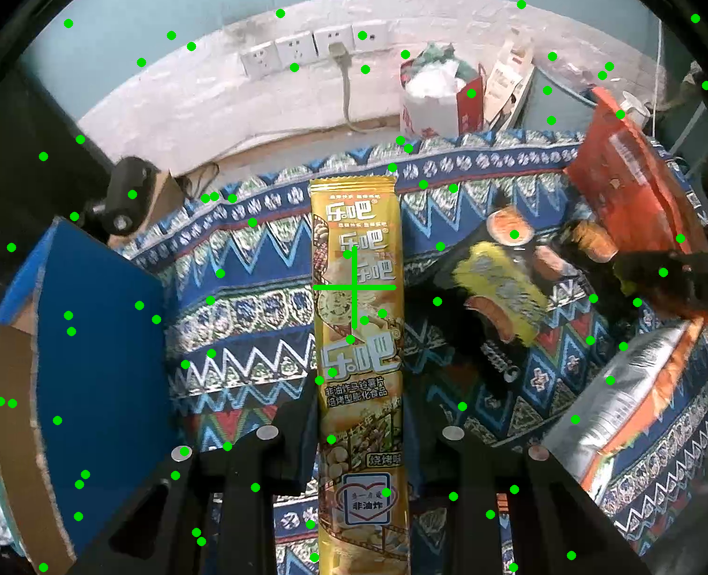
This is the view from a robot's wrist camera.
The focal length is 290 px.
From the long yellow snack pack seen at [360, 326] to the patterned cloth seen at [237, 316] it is 93 millimeters.
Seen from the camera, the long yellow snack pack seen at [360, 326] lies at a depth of 107 millimeters.
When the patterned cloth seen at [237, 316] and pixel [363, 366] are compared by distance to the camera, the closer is pixel [363, 366].
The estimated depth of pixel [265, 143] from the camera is 722 millimeters.
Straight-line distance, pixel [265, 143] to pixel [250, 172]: 94 millimeters.
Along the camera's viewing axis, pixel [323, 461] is 91 millimeters out.
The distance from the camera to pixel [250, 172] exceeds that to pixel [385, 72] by 165 millimeters.
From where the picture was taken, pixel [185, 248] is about 196 millimeters away.
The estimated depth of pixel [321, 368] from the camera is 103 millimeters.
